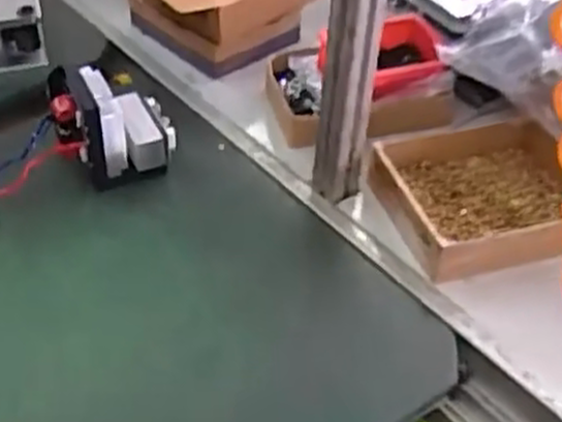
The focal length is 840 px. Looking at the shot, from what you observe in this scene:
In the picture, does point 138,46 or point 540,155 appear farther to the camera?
point 138,46

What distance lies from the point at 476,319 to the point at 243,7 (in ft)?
1.661

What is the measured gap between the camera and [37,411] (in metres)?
0.772

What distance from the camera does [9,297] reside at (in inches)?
34.79

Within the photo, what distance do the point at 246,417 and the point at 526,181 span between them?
441mm

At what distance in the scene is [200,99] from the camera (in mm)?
1117

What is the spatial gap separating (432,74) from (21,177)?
1.638 feet

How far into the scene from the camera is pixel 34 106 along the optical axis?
109.4cm

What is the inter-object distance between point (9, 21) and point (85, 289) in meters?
0.485

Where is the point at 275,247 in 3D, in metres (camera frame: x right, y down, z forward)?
(-0.007, 0.041, 0.943)

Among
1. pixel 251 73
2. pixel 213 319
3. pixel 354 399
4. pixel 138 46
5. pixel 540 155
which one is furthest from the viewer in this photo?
pixel 138 46

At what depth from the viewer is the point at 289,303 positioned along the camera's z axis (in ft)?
2.887

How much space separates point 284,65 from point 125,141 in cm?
25.5

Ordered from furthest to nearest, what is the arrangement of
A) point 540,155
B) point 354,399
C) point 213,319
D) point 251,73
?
point 251,73 → point 540,155 → point 213,319 → point 354,399

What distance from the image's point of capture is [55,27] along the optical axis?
4.440 feet

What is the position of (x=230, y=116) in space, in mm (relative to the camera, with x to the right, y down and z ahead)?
(-67, -126, 1107)

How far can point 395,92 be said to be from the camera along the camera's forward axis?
1012 mm

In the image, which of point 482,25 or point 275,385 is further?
point 482,25

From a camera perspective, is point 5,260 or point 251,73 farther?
point 251,73

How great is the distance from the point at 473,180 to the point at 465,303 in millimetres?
170

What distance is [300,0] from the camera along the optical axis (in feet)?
3.752

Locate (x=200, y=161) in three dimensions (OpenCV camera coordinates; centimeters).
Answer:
(-10.0, -6.1, 103.4)

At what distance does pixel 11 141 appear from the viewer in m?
1.116
